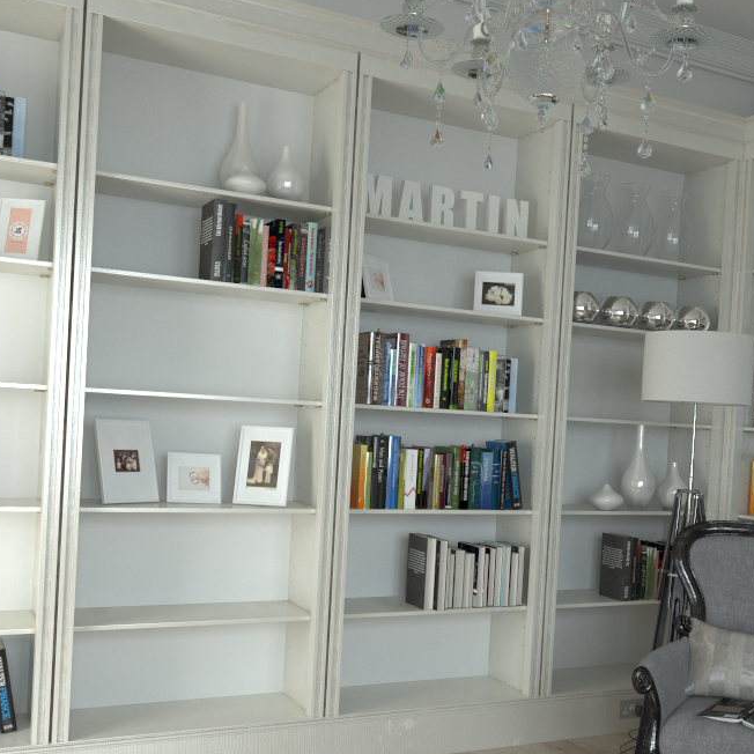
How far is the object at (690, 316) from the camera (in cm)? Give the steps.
Opposite edges: (675, 318), (709, 318)
Real size ~ 16.1 cm
Size in pixels = 709 - 675 = 34 px
Focal length ~ 1030 px
Depth = focal length * real size / size in pixels = 1030 * 16.1 / 34 = 487.7 cm
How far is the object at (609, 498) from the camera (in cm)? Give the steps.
Opposite edges: (596, 509), (616, 492)
Real size ~ 11.7 cm
Size in pixels = sqrt((616 - 596)**2 + (509 - 492)**2) = 26 px
Depth = focal length * real size / size in pixels = 1030 * 11.7 / 26 = 463.5 cm
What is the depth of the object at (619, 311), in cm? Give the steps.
Opposite edges: (599, 312), (639, 312)
Real size ~ 17.7 cm
Size in pixels = 639 - 599 = 40 px
Depth = focal length * real size / size in pixels = 1030 * 17.7 / 40 = 455.8 cm
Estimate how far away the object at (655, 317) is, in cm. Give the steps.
Opposite edges: (639, 316), (675, 315)
Real size ~ 16.8 cm
Size in pixels = sqrt((675 - 639)**2 + (316 - 315)**2) = 36 px
Depth = focal length * real size / size in pixels = 1030 * 16.8 / 36 = 480.7 cm
